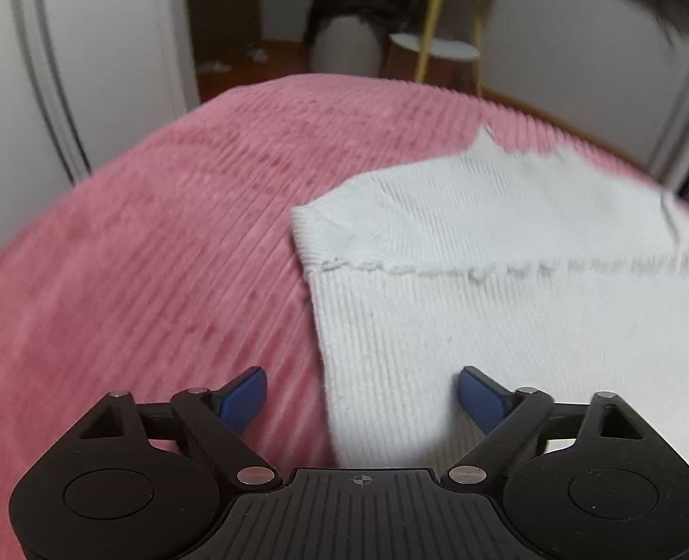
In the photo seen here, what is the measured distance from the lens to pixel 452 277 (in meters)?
0.21

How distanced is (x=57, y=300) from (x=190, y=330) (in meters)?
0.12

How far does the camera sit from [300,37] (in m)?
1.82

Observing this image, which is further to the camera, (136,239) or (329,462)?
(136,239)

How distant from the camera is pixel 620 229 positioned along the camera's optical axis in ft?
0.82

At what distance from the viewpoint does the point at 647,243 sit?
0.783 feet

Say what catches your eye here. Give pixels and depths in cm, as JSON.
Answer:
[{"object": "pink ribbed bedspread", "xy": [168, 236], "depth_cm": 23.8}, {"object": "white ribbed knit garment", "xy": [504, 265], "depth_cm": 21.5}]

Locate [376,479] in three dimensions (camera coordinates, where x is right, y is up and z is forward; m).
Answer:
(0.006, -0.038, 0.060)

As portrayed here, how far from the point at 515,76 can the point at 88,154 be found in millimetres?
1743

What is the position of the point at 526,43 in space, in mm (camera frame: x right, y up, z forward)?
(801, 1073, 1203)

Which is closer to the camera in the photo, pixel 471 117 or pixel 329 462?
pixel 329 462

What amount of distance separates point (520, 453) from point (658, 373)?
0.20m

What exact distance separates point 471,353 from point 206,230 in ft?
0.63

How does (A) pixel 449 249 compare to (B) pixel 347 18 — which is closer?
(A) pixel 449 249

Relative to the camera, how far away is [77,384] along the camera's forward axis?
166 mm

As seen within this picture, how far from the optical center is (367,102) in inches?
13.59

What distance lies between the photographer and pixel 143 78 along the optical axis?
856mm

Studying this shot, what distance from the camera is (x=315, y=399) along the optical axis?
176 mm
